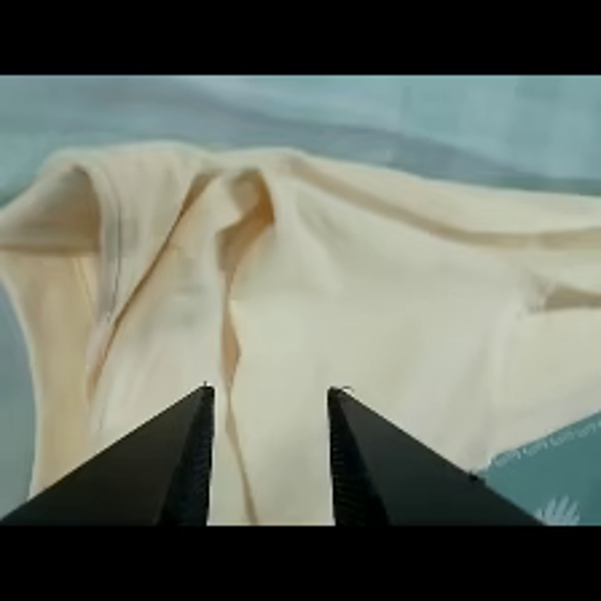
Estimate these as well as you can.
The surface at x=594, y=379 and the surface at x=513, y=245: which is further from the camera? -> the surface at x=594, y=379
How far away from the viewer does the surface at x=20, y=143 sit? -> 18.0 cm
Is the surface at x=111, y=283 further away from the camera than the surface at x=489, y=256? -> no
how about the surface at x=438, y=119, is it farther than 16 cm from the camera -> yes
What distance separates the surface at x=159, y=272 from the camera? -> 22.2 cm
